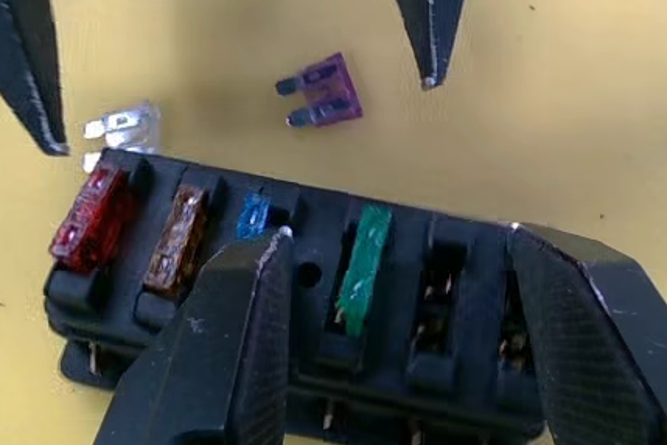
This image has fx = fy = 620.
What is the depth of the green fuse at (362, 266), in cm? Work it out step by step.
Physical span ≈ 2.4 cm
Endpoints: (347, 329), (377, 207)
Span in the image = √((377 - 347)² + (329 - 207)²) = 126 px
Depth = focal length · physical span / span in the image = 620 · 2.4 / 126 = 11.8 cm
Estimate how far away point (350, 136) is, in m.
0.154
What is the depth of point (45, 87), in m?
0.109
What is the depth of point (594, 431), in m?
0.070
